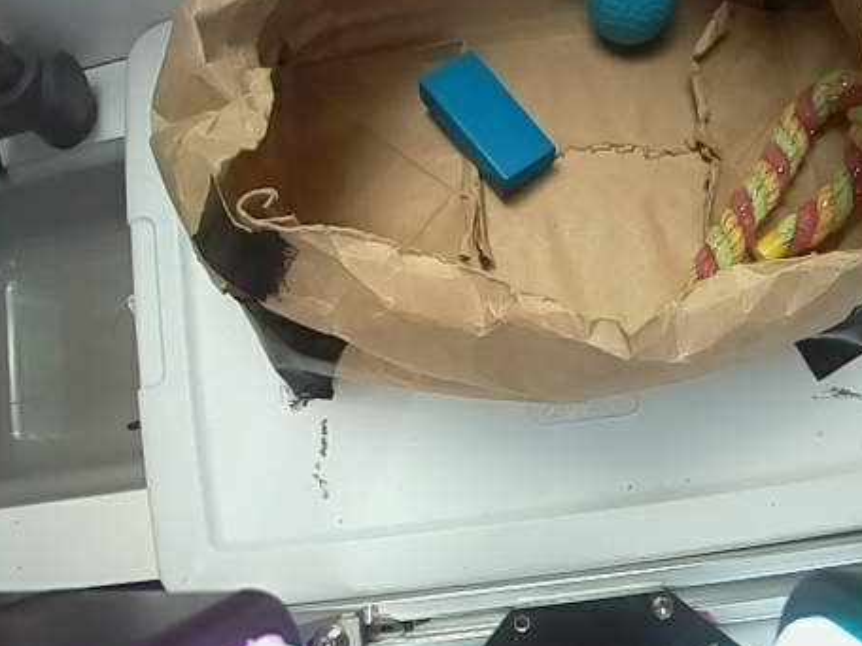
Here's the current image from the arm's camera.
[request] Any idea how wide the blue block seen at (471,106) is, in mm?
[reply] 32 mm.
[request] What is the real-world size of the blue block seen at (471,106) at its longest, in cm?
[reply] 6 cm.
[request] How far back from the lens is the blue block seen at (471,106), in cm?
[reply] 27 cm.
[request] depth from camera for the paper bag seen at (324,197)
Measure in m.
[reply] 0.29 m.
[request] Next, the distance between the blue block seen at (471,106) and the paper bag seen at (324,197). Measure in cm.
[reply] 8 cm.
